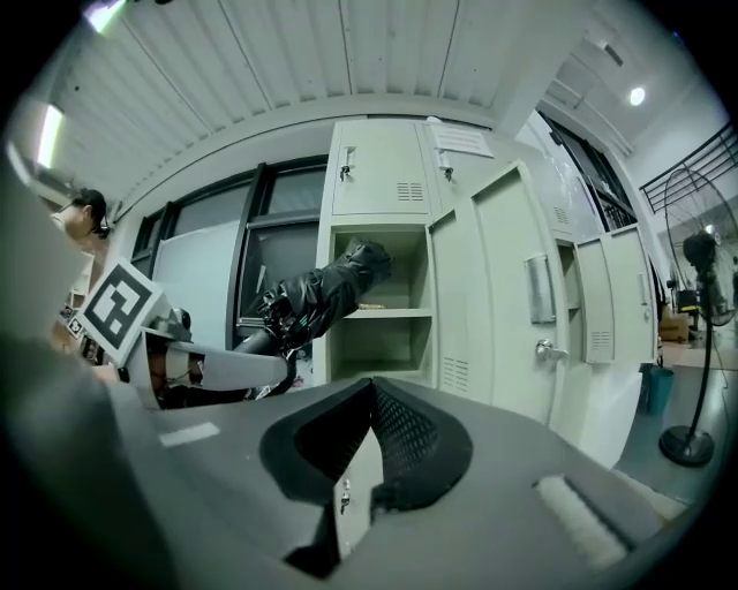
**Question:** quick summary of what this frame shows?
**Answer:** A wrist or hand-held gripper camera faces a bank of pale metal lockers, some with doors open, with a black-covered arm reaching toward one, a fan on the right and a person at the left edge.

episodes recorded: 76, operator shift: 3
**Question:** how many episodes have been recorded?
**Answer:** 76 episodes

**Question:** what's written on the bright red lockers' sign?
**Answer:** The lockers aren't red, they're pale greenish-white.

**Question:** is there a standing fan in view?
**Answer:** Yes, there's a standing fan on the right side.

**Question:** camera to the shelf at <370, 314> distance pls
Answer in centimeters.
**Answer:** I'd say 43.6 cm.

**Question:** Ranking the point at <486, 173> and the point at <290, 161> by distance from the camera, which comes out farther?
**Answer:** Looks like the point at <290, 161>.

